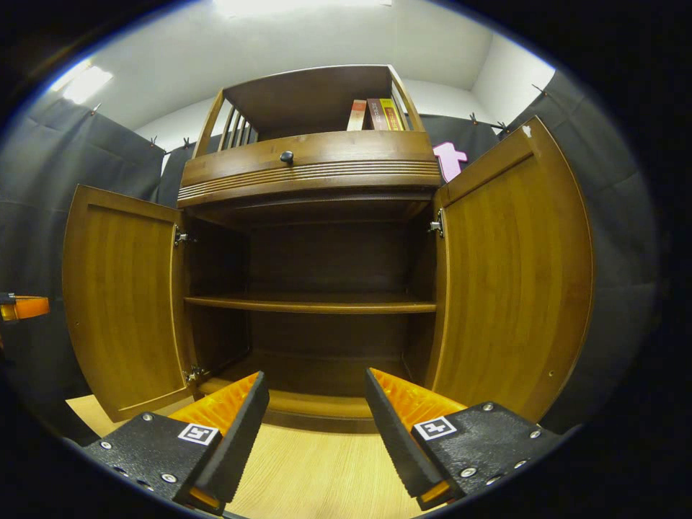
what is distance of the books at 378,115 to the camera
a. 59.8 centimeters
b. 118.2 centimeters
a
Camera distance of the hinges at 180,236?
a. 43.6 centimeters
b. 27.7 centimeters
a
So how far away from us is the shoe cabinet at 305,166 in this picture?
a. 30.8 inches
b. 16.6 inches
b
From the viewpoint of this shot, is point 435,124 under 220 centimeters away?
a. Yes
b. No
a
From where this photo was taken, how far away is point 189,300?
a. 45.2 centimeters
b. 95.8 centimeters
a
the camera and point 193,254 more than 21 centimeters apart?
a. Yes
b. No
a
